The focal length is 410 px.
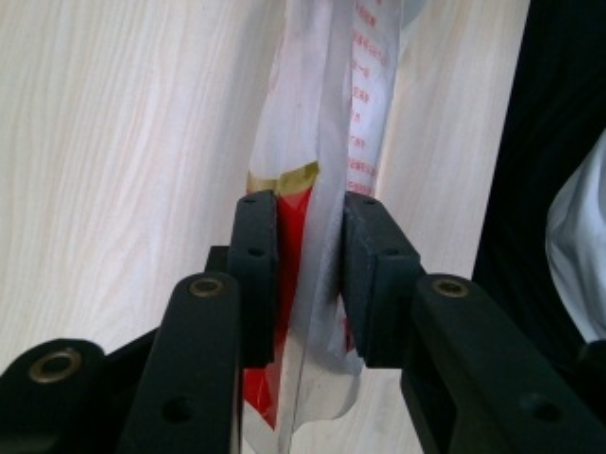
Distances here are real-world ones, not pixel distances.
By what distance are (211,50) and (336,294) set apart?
28.1cm

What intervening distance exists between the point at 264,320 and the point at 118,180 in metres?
0.273

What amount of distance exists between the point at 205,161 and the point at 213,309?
25.9 centimetres

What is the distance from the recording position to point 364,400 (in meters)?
0.289

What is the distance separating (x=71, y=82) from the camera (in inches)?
12.66

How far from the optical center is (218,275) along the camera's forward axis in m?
0.076

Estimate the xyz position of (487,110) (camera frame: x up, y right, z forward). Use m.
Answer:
(0.085, 0.134, 0.306)

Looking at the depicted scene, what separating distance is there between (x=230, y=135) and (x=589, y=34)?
13.37 inches

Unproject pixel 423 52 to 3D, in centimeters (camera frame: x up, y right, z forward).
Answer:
(13.1, 9.0, 31.3)

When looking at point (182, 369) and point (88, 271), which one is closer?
point (182, 369)

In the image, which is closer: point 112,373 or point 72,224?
point 112,373

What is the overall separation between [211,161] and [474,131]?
19.5cm

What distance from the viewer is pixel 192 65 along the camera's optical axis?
31.9 cm

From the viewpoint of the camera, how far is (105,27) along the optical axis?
0.325 meters

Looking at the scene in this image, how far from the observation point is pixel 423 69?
311mm

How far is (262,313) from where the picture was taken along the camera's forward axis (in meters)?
0.081

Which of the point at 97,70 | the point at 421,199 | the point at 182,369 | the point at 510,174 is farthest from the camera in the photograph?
the point at 510,174

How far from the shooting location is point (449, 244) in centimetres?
29.8

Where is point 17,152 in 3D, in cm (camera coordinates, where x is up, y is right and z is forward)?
(6.0, -23.0, 31.7)

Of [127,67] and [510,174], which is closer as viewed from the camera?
[127,67]

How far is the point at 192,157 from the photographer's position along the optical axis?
312 mm

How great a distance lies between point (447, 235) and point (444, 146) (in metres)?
0.065

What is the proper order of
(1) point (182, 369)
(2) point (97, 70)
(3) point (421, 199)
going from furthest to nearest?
(2) point (97, 70), (3) point (421, 199), (1) point (182, 369)
